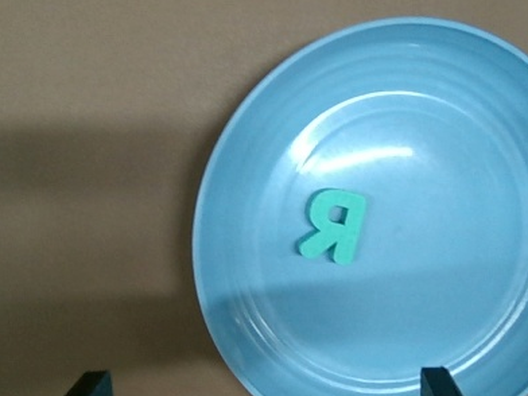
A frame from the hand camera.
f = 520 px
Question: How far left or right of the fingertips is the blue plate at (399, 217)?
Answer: right 5.9 centimeters

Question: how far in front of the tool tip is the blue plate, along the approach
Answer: about 9.3 centimeters

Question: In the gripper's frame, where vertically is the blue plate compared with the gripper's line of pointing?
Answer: up 3.3 centimeters

